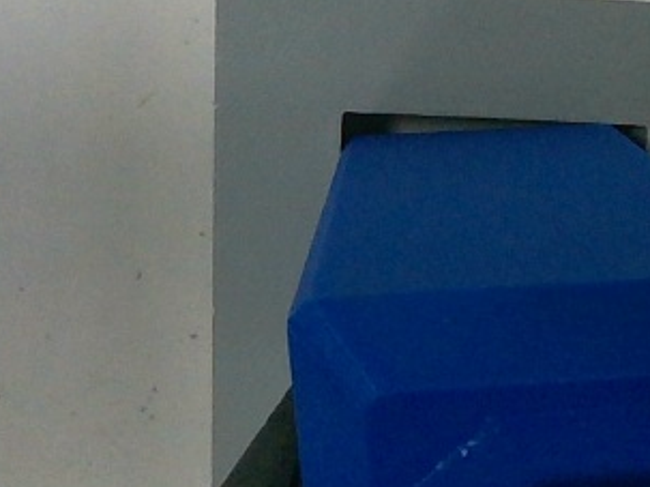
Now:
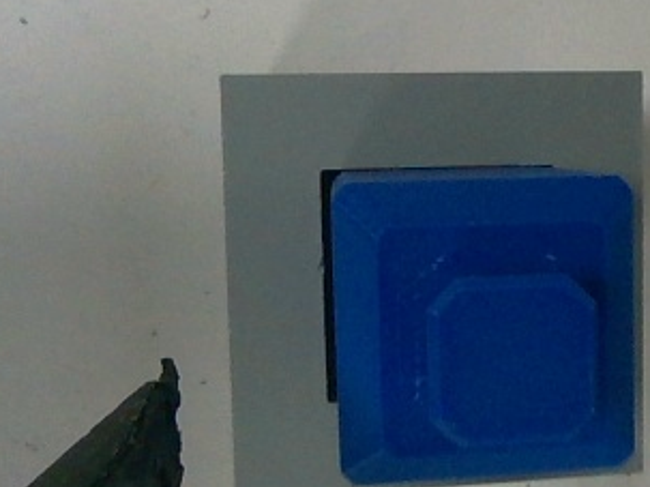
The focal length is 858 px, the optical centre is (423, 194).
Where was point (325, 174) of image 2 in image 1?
[347, 120]
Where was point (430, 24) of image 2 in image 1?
out of view
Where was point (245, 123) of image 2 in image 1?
[247, 41]
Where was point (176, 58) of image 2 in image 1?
out of view
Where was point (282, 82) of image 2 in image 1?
out of view
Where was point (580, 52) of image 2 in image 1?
out of view
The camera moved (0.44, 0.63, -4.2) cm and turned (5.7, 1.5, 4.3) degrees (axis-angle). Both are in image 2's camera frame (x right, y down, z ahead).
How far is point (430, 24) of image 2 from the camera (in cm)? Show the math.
Same point in image 1: out of view, so can't triangulate
Depth: about 25.6 cm
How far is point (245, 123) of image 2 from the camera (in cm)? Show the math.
Same point in image 1: (247, 41)
Lens distortion: small
With the camera's turn undone = (247, 41) rotated by (-5.7, -1.5, -4.3) degrees = (218, 141)
Disparity in x = 218 - 245 = -27 px
Pixels from centre = 218 - 423 = -205 px
Depth = (focal length * move right - pixels from centre * move ahead) / disparity = (858 * 0.44 - (-205) * (-4.2)) / (-27) = (377.52 - 861) / (-27) = -483.48 / (-27) = 17.9 cm
